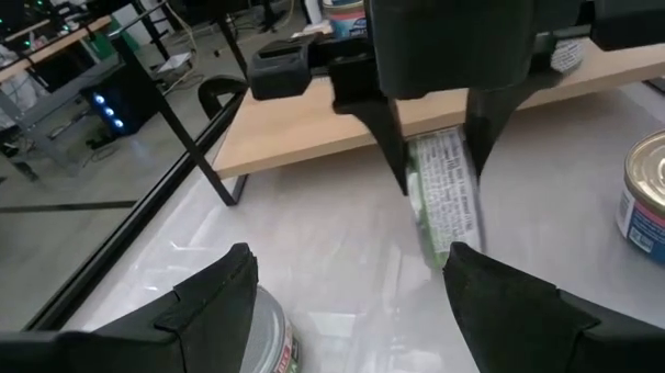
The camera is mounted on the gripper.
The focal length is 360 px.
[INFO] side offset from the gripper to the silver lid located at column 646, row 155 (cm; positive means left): -17.4
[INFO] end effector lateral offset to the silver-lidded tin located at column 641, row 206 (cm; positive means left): -16.3
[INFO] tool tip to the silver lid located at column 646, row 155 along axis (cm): 9.8
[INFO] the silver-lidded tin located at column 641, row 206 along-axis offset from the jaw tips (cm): 8.0
